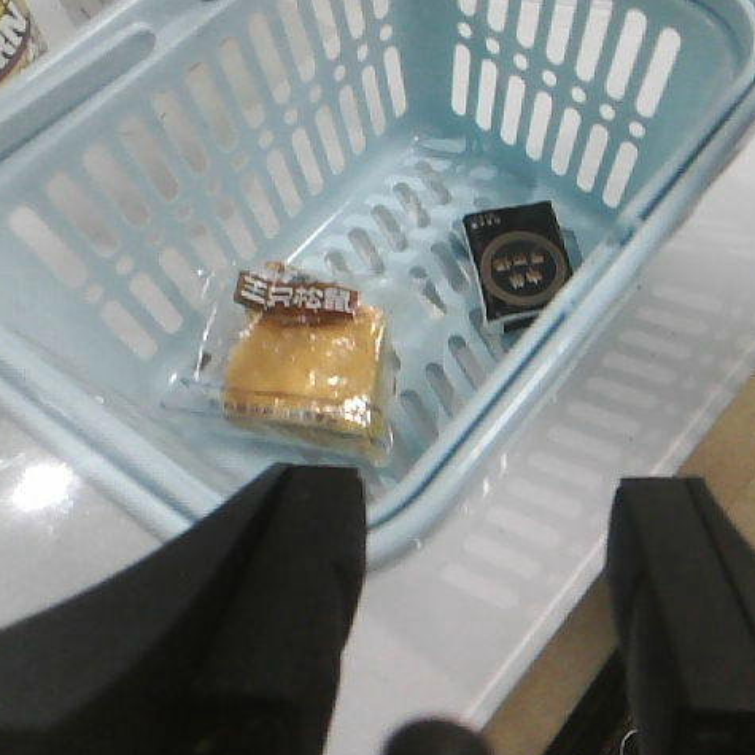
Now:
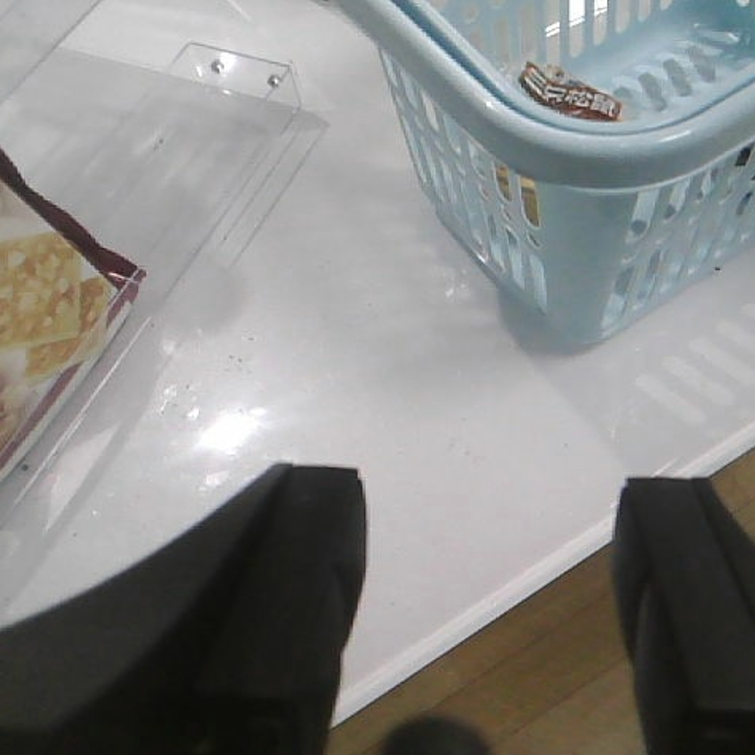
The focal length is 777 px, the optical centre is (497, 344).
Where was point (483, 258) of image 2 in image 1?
hidden
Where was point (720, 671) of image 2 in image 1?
on the gripper
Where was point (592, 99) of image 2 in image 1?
[323, 296]
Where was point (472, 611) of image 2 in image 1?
out of view
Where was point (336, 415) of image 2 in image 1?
hidden
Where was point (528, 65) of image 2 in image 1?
[242, 275]
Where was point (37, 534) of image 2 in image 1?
out of view
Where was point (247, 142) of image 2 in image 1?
out of view
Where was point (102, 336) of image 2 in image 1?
out of view
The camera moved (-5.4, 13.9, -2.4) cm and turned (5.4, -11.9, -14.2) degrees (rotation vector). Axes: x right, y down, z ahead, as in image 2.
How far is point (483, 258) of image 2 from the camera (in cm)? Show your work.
Same point in image 1: hidden, so can't triangulate
Depth ~ 44.4 cm
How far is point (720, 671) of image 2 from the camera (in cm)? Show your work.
Same point in image 1: it moves with the camera, so can't triangulate
Depth ~ 7.6 cm
